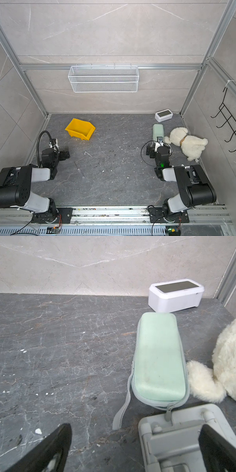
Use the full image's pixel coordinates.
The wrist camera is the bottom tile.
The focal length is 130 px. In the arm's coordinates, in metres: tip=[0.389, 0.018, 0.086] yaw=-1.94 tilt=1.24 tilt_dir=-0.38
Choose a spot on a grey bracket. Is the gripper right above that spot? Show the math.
Grey bracket: at (180, 432)
Where the gripper would land: (132, 451)
Gap right in the picture ~ 0.049 m
Gap up in the picture ~ 0.012 m
Picture right, in the arm's axes = (cos(yaw), sin(yaw)) = (cos(-1.94), sin(-1.94)) = (-0.361, -0.933)
Picture up, in the arm's axes = (-sin(yaw), cos(yaw)) = (0.933, -0.361)
Move = gap right * picture right + gap up * picture up = 0.049 * (-0.361, -0.933) + 0.012 * (0.933, -0.361) = (-0.006, -0.050) m
Target = tip + move = (0.389, 0.018) + (-0.006, -0.050) = (0.383, -0.032) m
Length of the move = sqrt((-0.006)**2 + (-0.050)**2) = 0.050 m
Lined up (within 0.02 m)? 0.050 >= 0.02, so no
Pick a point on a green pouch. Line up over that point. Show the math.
Green pouch: at (159, 358)
Where the gripper would land: (132, 451)
Gap right in the picture ~ 0.037 m
Gap up in the picture ~ 0.099 m
Picture right, in the arm's axes = (cos(yaw), sin(yaw)) = (cos(-1.94), sin(-1.94)) = (-0.361, -0.933)
Picture up, in the arm's axes = (-sin(yaw), cos(yaw)) = (0.933, -0.361)
Move = gap right * picture right + gap up * picture up = 0.037 * (-0.361, -0.933) + 0.099 * (0.933, -0.361) = (0.079, -0.070) m
Target = tip + move = (0.389, 0.018) + (0.079, -0.070) = (0.468, -0.052) m
Length of the move = sqrt(0.079**2 + (-0.070)**2) = 0.106 m
Lined up before the move (within 0.02 m)? 0.106 >= 0.02, so no
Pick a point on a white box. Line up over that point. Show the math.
White box: at (176, 297)
Where the gripper would land: (132, 451)
Gap right in the picture ~ 0.095 m
Gap up in the picture ~ 0.269 m
Picture right, in the arm's axes = (cos(yaw), sin(yaw)) = (cos(-1.94), sin(-1.94)) = (-0.361, -0.933)
Picture up, in the arm's axes = (-sin(yaw), cos(yaw)) = (0.933, -0.361)
Move = gap right * picture right + gap up * picture up = 0.095 * (-0.361, -0.933) + 0.269 * (0.933, -0.361) = (0.217, -0.186) m
Target = tip + move = (0.389, 0.018) + (0.217, -0.186) = (0.606, -0.168) m
Length of the move = sqrt(0.217**2 + (-0.186)**2) = 0.286 m
Lined up before the move (within 0.02 m)? 0.286 >= 0.02, so no
